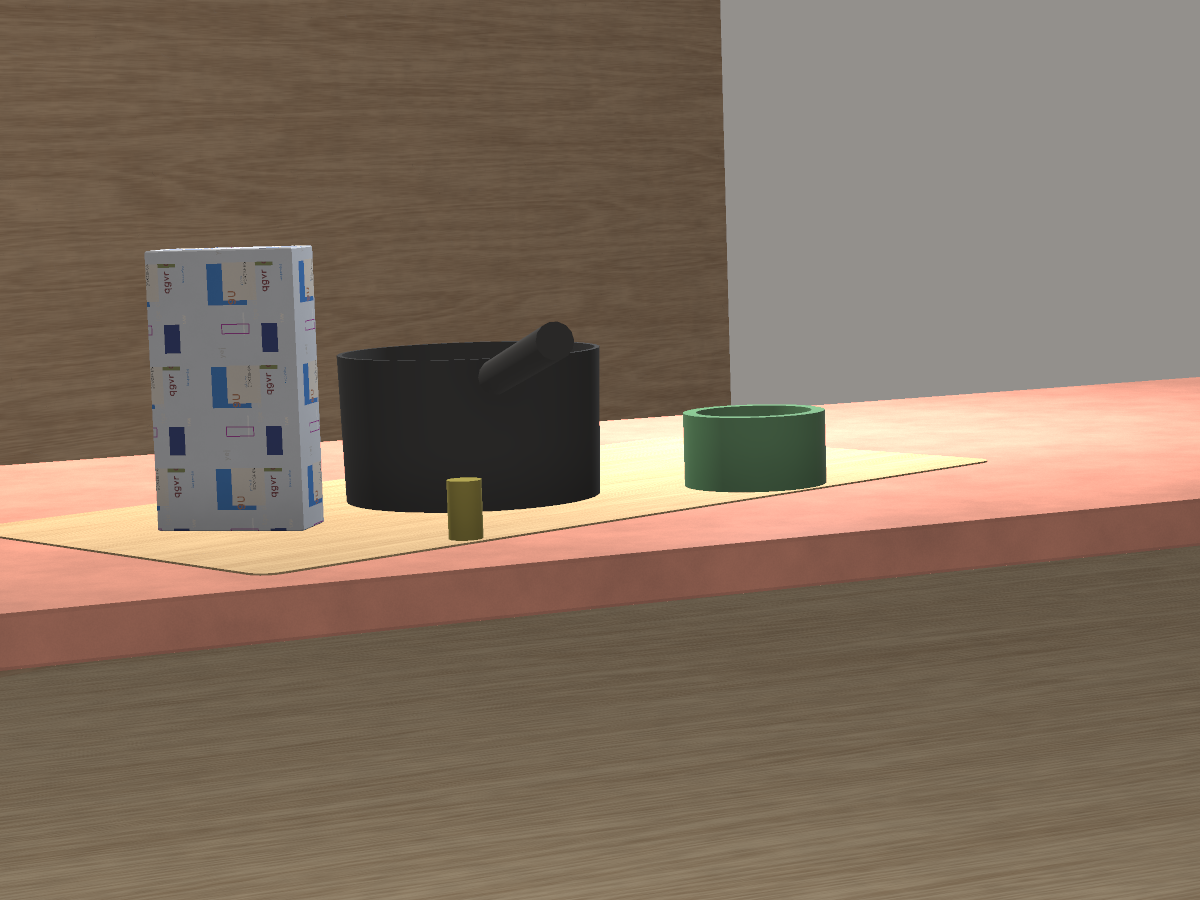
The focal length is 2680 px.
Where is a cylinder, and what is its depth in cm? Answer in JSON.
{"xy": [465, 509], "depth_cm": 153.4}
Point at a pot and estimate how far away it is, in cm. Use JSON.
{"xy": [472, 422], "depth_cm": 165.6}
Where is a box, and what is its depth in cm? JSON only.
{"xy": [234, 388], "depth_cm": 160.0}
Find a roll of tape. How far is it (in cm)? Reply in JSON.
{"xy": [754, 448], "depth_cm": 171.5}
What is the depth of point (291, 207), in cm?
582.9
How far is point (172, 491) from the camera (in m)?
1.616
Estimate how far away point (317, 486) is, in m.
1.626
